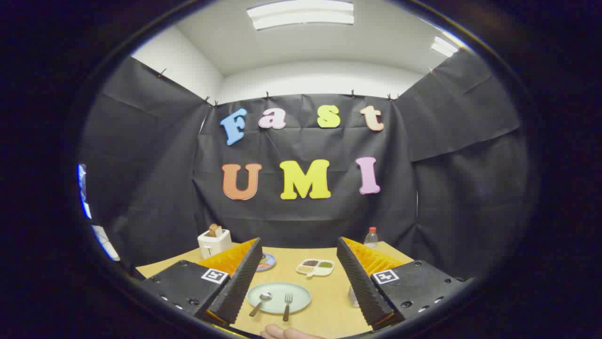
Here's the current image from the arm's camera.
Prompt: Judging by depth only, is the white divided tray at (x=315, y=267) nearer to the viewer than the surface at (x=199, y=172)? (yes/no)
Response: Yes.

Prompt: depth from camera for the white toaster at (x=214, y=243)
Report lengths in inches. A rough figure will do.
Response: It's 19 inches away.

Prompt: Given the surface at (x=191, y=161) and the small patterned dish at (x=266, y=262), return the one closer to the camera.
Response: The small patterned dish at (x=266, y=262) is nearer the lens.

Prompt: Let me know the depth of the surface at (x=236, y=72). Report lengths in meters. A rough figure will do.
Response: About 1.47 meters.

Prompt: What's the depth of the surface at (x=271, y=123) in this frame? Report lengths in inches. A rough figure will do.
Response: It's about 45 inches away.

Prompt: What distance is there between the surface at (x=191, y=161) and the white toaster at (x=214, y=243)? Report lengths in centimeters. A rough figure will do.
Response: I get 86 centimeters.

